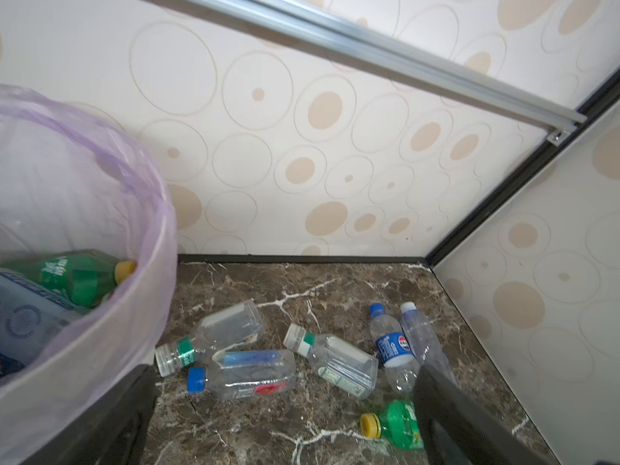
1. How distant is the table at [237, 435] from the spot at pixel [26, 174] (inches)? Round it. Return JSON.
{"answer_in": 16}
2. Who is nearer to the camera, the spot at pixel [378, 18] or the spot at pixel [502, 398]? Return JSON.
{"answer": "spot at pixel [378, 18]"}
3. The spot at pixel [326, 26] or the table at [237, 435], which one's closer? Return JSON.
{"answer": "spot at pixel [326, 26]"}
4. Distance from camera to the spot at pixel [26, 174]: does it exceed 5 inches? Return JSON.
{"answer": true}
